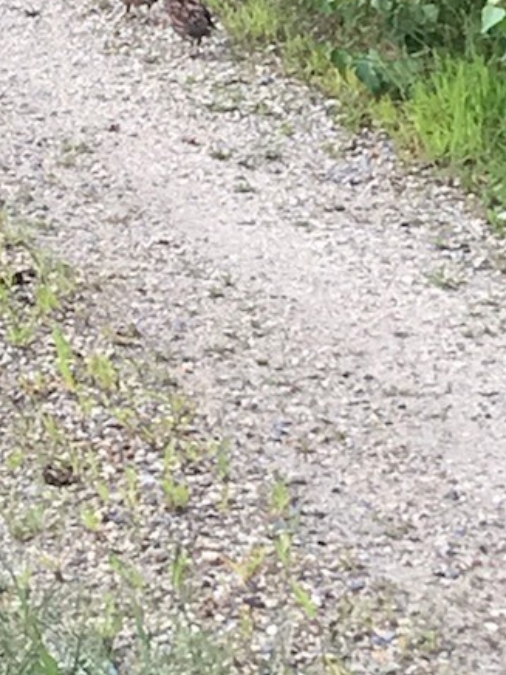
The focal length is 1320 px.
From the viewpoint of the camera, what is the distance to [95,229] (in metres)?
5.53

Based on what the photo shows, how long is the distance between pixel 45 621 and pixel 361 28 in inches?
174

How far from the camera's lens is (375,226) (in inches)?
220

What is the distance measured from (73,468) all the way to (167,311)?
3.36 ft

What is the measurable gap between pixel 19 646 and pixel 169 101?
4.22 m

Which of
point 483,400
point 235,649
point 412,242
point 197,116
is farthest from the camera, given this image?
point 197,116

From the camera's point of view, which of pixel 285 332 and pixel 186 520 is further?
pixel 285 332

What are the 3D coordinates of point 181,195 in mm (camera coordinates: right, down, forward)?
(-317, -631, 5852)

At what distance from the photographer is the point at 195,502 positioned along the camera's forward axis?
13.1ft

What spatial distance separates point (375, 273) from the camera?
17.2 ft

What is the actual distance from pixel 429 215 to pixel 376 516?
2041 mm

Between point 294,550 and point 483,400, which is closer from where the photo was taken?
point 294,550

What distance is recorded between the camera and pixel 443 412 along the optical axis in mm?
4413

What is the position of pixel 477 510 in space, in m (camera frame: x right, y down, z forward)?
(0.66, 0.51, 3.96)

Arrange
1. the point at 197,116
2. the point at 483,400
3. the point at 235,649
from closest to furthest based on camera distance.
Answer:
1. the point at 235,649
2. the point at 483,400
3. the point at 197,116

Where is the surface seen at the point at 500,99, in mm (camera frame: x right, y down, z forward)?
(1100, -1058, 5919)

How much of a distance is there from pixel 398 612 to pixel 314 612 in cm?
22

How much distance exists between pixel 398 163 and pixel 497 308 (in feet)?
4.27

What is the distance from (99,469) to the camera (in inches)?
162

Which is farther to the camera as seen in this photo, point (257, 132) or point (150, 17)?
point (150, 17)

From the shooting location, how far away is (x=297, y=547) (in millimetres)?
3805

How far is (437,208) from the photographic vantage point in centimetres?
571

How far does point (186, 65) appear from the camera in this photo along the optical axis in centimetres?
713
